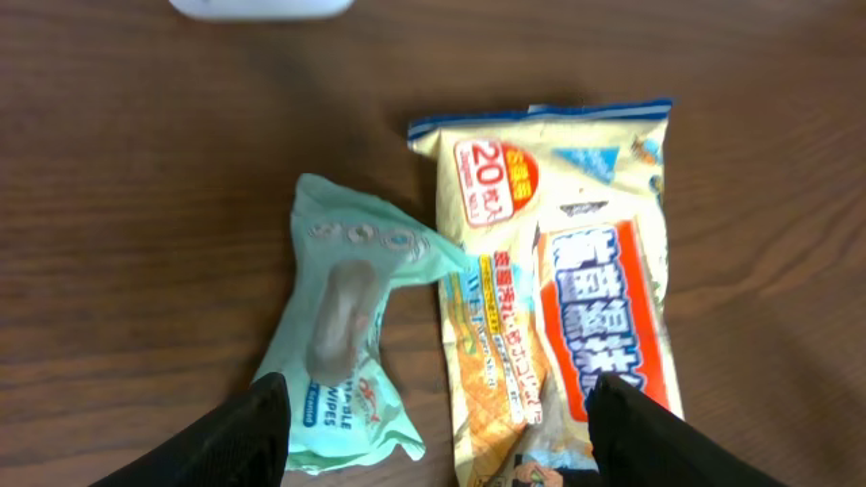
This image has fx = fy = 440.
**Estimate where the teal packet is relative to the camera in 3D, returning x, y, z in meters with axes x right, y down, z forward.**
(-0.027, 0.003, 0.173)

